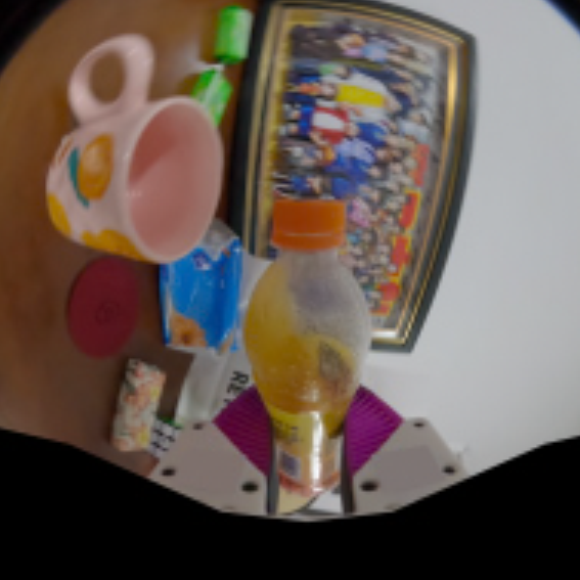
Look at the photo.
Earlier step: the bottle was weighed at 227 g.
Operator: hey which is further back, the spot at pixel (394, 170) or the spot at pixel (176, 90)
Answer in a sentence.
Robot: The spot at pixel (394, 170), it's more distant.
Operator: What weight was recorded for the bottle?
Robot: The recorded weight was 227 g.
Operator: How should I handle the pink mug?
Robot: Grip it gently by its handle or around its body, and avoid knocking it, as it may chip.
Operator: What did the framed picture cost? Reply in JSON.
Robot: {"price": null, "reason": "can't tell from the photo"}
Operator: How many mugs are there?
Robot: There is one mug.
